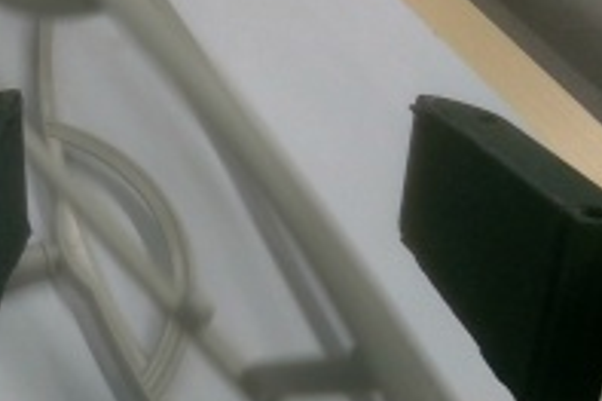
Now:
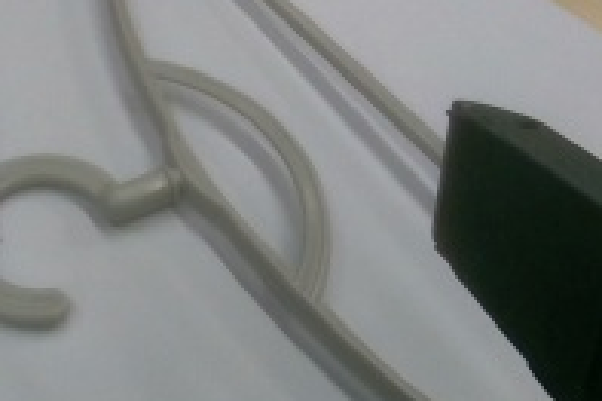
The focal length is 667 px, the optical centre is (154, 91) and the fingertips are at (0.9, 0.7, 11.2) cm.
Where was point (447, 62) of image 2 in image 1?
[362, 147]
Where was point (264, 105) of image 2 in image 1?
[156, 181]
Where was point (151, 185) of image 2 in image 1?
[34, 254]
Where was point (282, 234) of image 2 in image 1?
[146, 318]
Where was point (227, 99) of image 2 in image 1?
[122, 170]
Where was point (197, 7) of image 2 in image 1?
[121, 68]
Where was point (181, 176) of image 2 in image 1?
[58, 251]
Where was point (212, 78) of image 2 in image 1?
[112, 146]
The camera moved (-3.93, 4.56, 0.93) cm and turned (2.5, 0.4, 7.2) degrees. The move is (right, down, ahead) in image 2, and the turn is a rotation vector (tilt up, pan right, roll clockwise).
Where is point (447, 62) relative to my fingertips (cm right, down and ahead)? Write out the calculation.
Match in image 1: (362, 147)
Lens distortion: small
Without the rotation = (362, 147) rotated by (-2.5, -0.4, -7.2) degrees = (365, 150)
Shift in y = 150 − 62 = 88 px
Pixels from centre = 150 − 91 = 59 px
Depth = (focal length × move down − pixels from centre × move ahead) / shift = (667 × 4.56 − 59 × 0.93) / 88 = (3041.52 − 54.87) / 88 = 2986.65 / 88 = 33.9 cm
Right of the camera = (x − centre x) × depth / focal length = (447 − 154) × 33.9 / 667 = 14.9 cm
Down from the camera = (y − centre y) × depth / focal length = (62 − 91) × 33.9 / 667 = -1.5 cm
From the fingertips = (right, down, depth) − fingertips = (14.9, -1.5, 33.9) − (0.9, 0.7, 11.2) = (14.0, -2.2, 22.7) cm
Between the fingers? no
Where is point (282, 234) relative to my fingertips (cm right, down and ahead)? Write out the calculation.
Match in image 1: (146, 318)
Lens distortion: small
Without the rotation = (146, 318) rotated by (-2.5, -0.4, -7.2) degrees = (172, 350)
Shift in y = 350 − 234 = 116 px
Pixels from centre = 350 − 91 = 259 px
Depth = (focal length × move down − pixels from centre × move ahead) / shift = (667 × 4.56 − 259 × 0.93) / 116 = (3041.52 − 240.87) / 116 = 2800.65 / 116 = 24.1 cm
Right of the camera = (x − centre x) × depth / focal length = (282 − 154) × 24.1 / 667 = 4.6 cm
Down from the camera = (y − centre y) × depth / focal length = (234 − 91) × 24.1 / 667 = 5.2 cm
From the fingertips = (right, down, depth) − fingertips = (4.6, 5.2, 24.1) − (0.9, 0.7, 11.2) = (3.7, 4.5, 12.9) cm
Between the fingers? no
